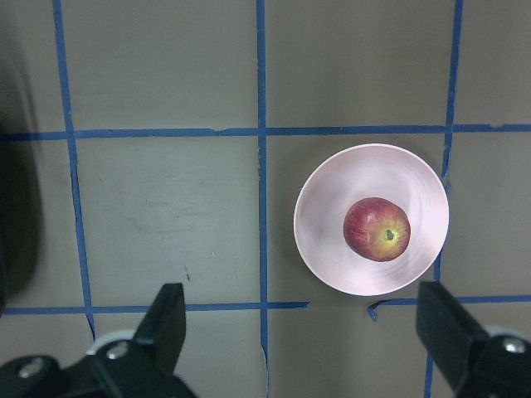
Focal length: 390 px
[request] Which side should I shove the apple from, left or right, so it slides out of the frame across the closer side edge?
[reply] Left.
[request] Suppose a robot drags the apple a little to the left. Relative to the image, is that away from the centre or toward the centre?
[reply] Toward the centre.
